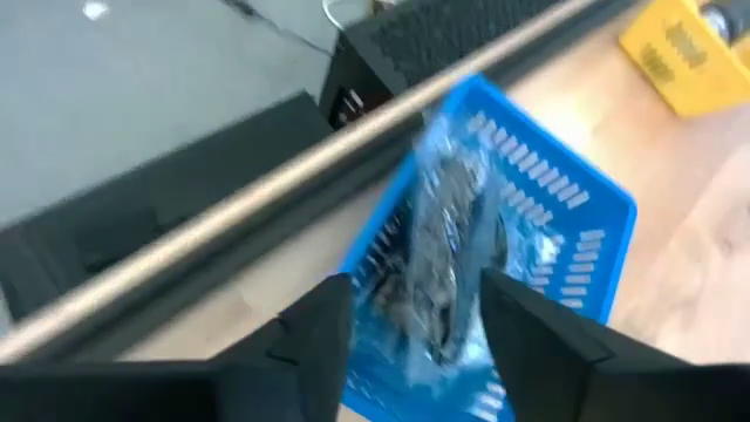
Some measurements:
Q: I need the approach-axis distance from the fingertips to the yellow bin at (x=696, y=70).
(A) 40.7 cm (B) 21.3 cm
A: (B)
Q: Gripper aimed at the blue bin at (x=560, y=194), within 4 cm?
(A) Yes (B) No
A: (B)
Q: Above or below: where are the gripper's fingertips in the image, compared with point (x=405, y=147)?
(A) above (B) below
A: (B)
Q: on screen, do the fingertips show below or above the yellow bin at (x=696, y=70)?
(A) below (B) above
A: (A)
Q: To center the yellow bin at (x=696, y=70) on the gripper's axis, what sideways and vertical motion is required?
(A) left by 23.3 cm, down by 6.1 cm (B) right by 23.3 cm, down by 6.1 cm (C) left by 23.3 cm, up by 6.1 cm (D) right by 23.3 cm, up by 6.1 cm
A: (D)
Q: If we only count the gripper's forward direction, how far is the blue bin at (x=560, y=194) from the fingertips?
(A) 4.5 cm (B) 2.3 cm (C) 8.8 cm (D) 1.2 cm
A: (C)
